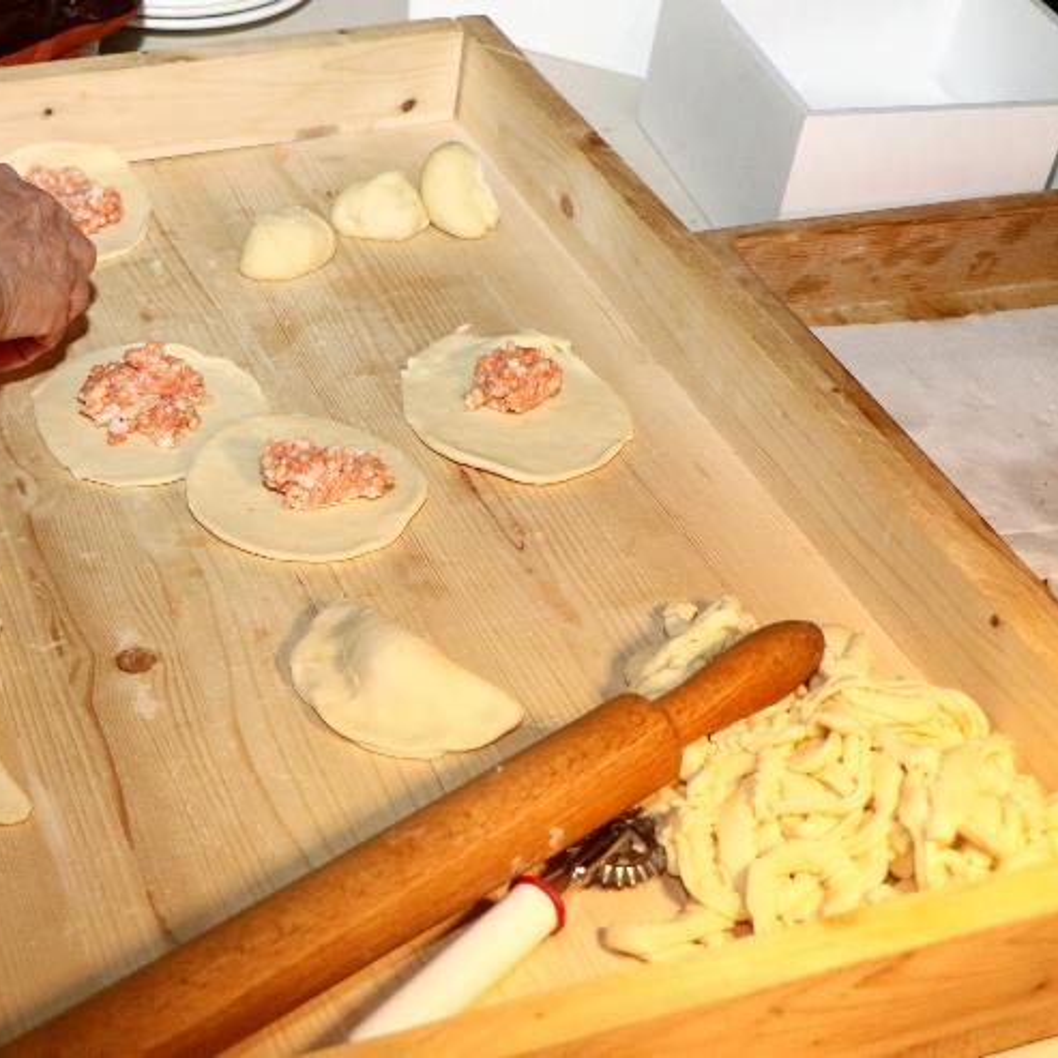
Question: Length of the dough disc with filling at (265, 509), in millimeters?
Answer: It's 122mm long.

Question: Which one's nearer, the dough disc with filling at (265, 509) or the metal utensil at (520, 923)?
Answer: The metal utensil is nearer.

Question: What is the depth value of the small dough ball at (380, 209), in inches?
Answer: Approximately 56.1in.

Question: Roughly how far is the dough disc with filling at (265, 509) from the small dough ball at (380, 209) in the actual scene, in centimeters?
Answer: They're about 27.5cm apart.

